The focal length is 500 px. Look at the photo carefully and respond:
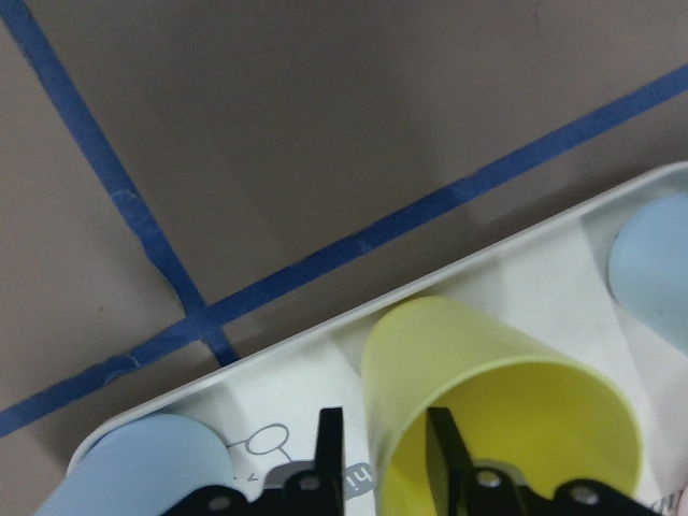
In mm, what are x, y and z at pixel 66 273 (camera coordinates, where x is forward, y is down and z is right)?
(189, 5, -107)

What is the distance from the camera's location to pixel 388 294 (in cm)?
20.3

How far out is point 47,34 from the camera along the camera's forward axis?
17.1 cm

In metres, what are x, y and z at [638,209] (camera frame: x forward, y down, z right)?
(0.207, -0.021, 0.121)

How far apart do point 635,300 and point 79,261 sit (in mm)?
213

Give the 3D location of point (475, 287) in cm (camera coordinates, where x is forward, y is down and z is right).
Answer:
(21.0, 1.2, 5.4)

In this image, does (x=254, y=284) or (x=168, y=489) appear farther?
(x=254, y=284)

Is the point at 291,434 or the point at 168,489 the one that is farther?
the point at 291,434

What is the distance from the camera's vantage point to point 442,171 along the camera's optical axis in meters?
0.200

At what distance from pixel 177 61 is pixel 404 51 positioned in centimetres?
8.3

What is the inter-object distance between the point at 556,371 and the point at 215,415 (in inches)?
5.25

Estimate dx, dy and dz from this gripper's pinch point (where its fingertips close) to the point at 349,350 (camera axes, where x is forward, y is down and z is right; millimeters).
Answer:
(48, -19, -11)

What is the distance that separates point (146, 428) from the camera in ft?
0.615

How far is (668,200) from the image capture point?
0.198m

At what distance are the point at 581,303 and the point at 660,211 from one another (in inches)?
1.92

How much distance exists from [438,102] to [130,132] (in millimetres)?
116

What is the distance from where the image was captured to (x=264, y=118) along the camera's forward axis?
0.612ft

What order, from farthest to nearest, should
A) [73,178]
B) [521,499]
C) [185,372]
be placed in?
[185,372] → [73,178] → [521,499]

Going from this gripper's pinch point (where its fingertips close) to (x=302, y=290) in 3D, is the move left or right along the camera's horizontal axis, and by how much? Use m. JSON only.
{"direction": "left", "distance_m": 0.031}

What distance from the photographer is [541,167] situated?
0.205 m

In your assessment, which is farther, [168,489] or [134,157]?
[134,157]

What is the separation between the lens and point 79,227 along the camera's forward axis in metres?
0.186

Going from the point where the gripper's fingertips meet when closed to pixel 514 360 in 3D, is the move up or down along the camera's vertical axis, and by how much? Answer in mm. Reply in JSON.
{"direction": "up", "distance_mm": 32}

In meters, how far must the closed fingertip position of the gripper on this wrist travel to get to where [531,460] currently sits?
0.054

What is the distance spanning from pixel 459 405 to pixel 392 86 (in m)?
0.131

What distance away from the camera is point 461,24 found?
18.9cm

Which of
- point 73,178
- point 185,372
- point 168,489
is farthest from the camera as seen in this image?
point 185,372
